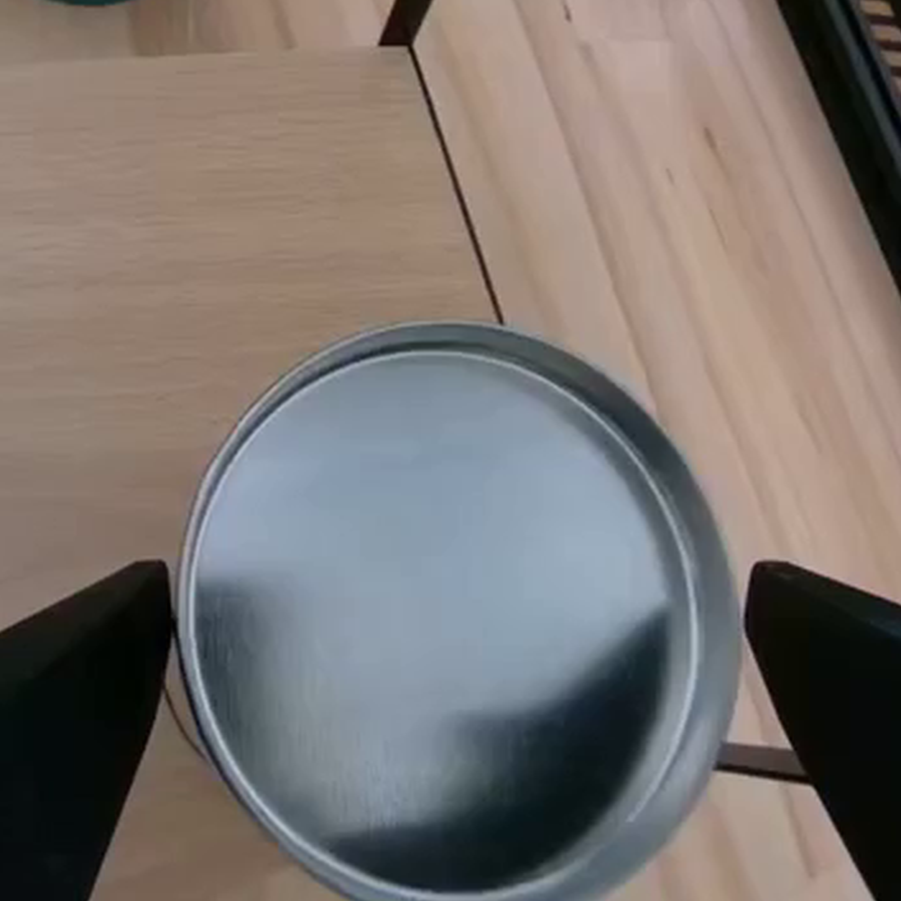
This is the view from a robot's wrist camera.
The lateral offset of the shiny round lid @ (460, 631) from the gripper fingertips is 0.3 cm to the left.
